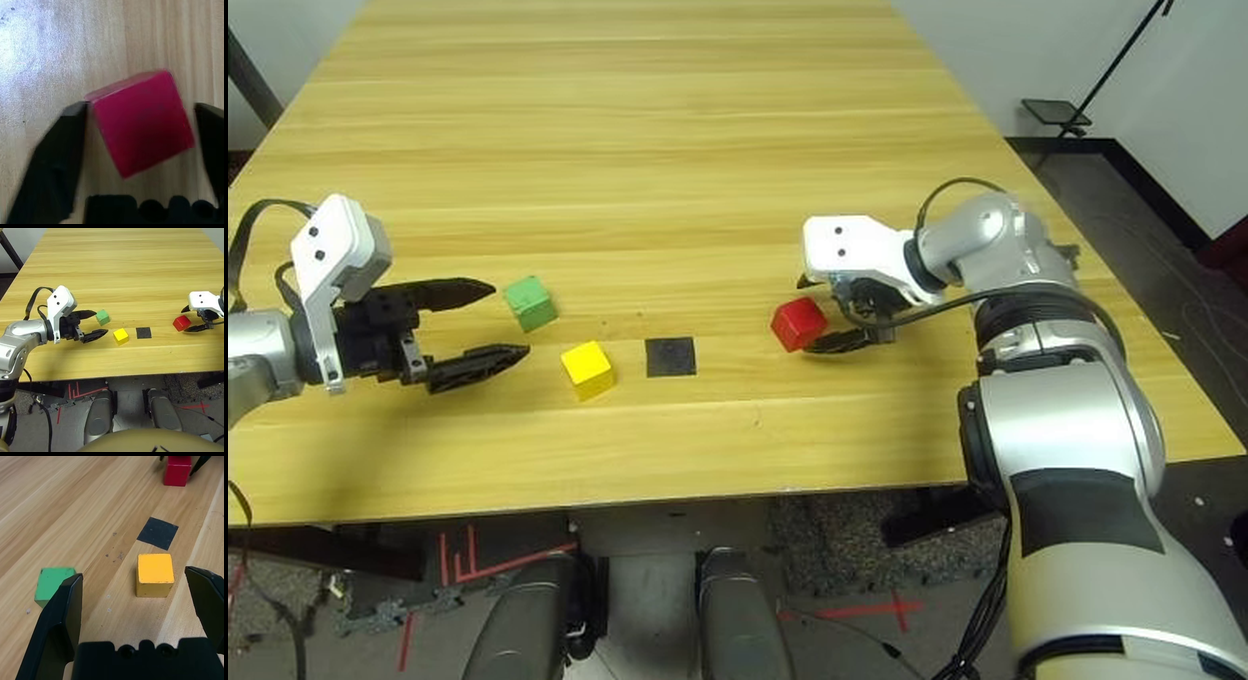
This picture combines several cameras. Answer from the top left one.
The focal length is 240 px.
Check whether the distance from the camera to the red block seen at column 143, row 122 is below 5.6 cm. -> nope
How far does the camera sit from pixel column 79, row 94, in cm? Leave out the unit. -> 14.2
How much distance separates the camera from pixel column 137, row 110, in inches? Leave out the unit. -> 4.4
